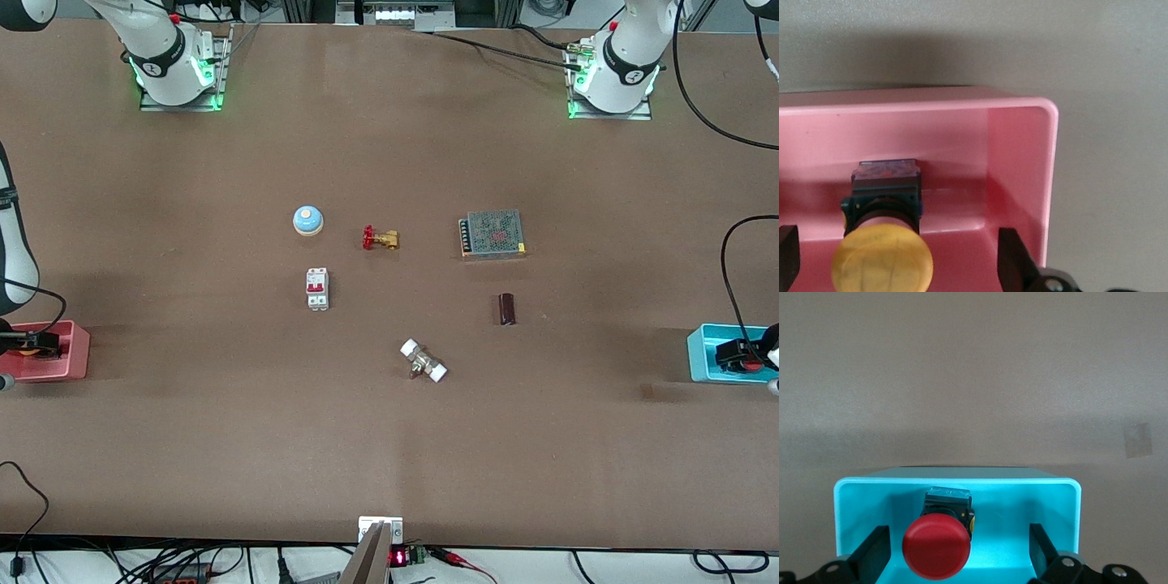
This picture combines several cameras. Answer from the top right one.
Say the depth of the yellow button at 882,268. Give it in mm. 125
